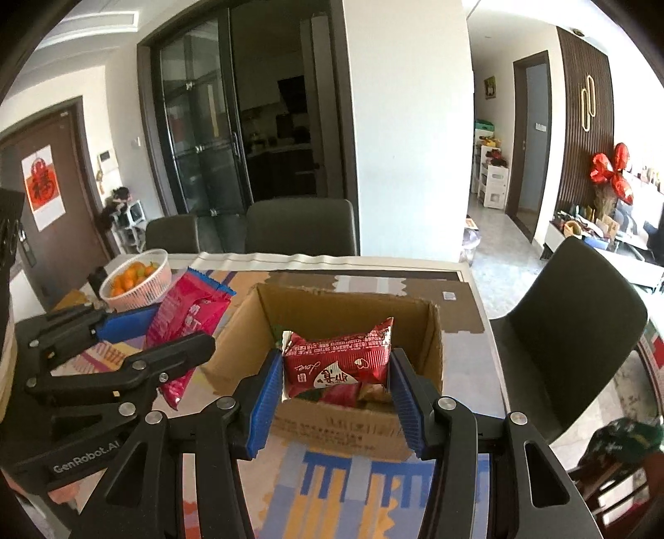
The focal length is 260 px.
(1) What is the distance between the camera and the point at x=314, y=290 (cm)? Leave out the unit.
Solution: 31.4
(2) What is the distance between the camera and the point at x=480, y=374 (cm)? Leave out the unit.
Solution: 34.6
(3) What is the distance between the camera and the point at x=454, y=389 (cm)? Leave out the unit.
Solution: 33.5
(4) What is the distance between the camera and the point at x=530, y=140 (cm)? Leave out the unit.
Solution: 209.7
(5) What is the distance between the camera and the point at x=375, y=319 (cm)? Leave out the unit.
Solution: 31.1
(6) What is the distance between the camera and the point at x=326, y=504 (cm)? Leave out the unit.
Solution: 22.2
